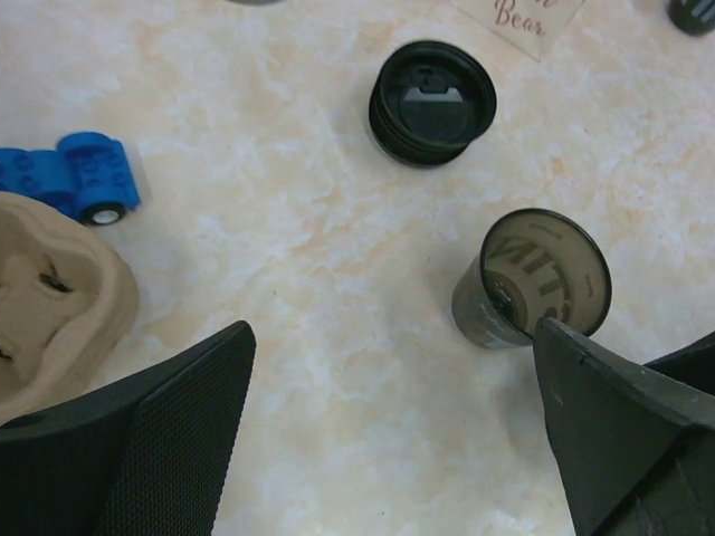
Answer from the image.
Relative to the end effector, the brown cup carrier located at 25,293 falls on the left.
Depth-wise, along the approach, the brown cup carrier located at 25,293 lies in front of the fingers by 3.4in.
